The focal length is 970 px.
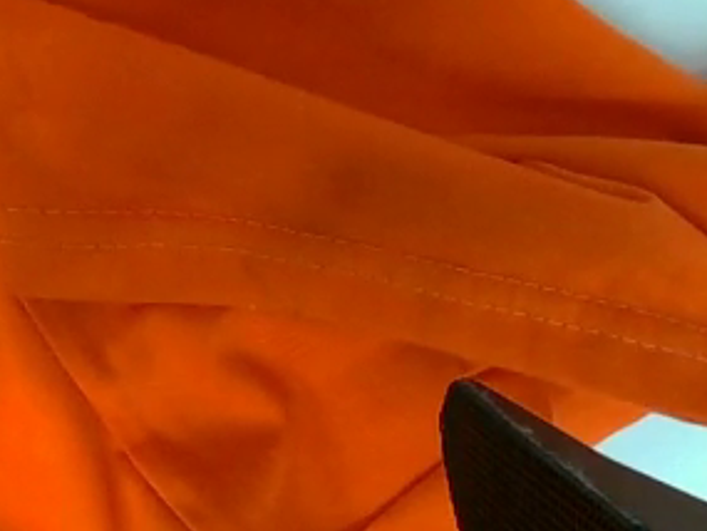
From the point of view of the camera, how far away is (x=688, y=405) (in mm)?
201

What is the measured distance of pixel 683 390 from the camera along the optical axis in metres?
0.201

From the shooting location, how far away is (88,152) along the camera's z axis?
16.8cm

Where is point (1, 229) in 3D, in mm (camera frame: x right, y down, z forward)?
(-63, -6, 167)

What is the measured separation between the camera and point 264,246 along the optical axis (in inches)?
7.14

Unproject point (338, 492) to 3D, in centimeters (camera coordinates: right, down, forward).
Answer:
(-0.4, 5.1, 22.0)

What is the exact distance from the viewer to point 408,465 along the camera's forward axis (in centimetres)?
21.9

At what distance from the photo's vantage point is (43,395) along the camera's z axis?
196 mm

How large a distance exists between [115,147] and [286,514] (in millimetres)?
92

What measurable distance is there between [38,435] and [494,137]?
0.372 feet

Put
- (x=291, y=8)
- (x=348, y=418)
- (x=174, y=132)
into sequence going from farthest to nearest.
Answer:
1. (x=348, y=418)
2. (x=291, y=8)
3. (x=174, y=132)

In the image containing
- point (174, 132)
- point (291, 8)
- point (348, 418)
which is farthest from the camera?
point (348, 418)

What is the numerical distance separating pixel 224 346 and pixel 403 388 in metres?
0.040

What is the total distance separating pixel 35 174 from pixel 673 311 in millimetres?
123

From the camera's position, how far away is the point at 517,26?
0.666ft

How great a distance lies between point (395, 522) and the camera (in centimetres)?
22.1

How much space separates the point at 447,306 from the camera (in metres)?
0.192

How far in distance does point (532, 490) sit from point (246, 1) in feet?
0.375

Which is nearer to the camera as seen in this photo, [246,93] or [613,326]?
[246,93]

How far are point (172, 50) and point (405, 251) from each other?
5.7cm

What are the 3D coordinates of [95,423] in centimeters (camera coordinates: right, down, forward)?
(-5.5, 3.4, 20.1)

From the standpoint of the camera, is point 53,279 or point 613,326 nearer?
point 53,279
